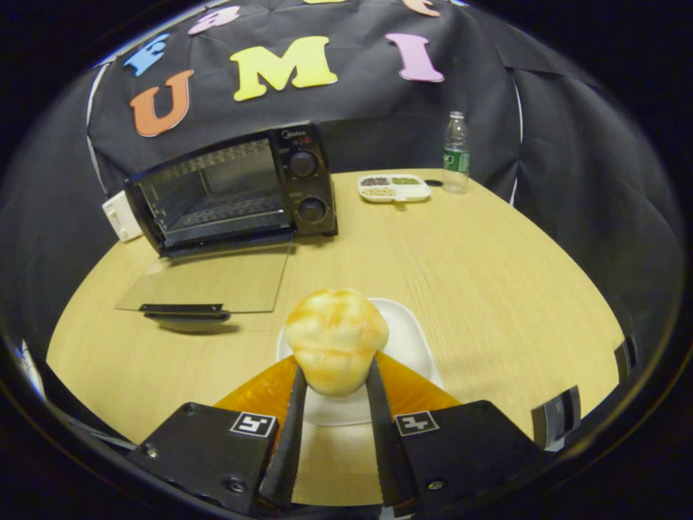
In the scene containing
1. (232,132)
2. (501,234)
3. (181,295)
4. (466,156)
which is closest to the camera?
(181,295)

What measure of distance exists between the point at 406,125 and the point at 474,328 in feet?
2.410

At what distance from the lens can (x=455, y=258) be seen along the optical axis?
293mm

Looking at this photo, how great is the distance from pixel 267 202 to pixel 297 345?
334 mm

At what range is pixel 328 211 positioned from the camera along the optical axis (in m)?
0.327

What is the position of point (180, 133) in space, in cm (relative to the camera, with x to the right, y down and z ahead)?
(-60.8, -54.6, 56.5)

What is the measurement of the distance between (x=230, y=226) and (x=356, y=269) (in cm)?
21.8

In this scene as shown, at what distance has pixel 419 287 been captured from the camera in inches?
10.25

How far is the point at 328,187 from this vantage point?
305 mm

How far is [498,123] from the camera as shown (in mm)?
587

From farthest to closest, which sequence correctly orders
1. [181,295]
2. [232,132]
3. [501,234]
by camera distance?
1. [232,132]
2. [501,234]
3. [181,295]

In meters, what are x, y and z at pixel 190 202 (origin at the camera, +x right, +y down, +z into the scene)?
(-0.332, -0.143, 0.398)

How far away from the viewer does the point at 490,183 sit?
0.748m

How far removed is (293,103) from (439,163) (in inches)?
21.89

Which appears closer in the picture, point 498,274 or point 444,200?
point 498,274

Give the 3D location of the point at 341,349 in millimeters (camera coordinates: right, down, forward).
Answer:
(-3, 58, 124)

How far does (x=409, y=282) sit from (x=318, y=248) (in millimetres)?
147

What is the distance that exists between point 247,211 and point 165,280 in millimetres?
201

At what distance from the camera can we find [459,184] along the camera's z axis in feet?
1.469

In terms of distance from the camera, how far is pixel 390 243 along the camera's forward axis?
335 mm

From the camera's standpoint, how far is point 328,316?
13.5 centimetres

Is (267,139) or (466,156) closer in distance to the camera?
(267,139)

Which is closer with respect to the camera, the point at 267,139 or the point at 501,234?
the point at 267,139
